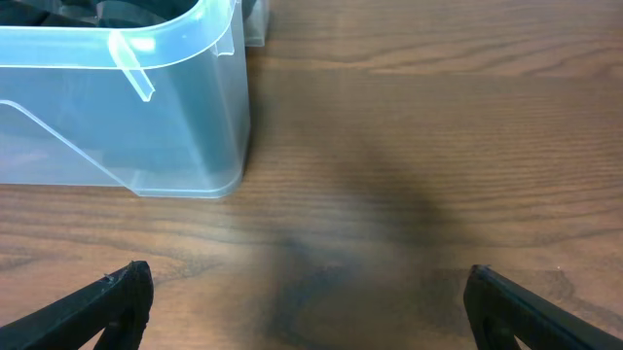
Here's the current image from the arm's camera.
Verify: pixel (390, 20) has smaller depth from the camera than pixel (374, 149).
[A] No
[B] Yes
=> [A]
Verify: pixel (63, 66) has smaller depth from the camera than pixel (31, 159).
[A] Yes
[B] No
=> [A]
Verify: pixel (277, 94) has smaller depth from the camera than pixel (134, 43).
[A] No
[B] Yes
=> [A]
